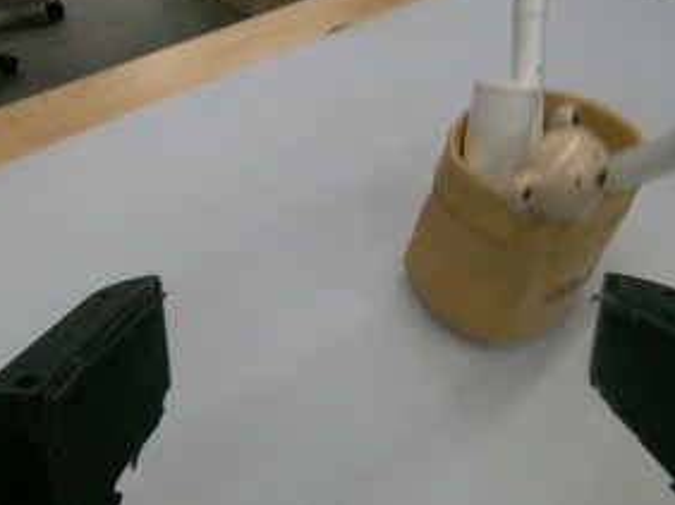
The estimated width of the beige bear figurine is 1 in.
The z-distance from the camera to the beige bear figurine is 6 in.
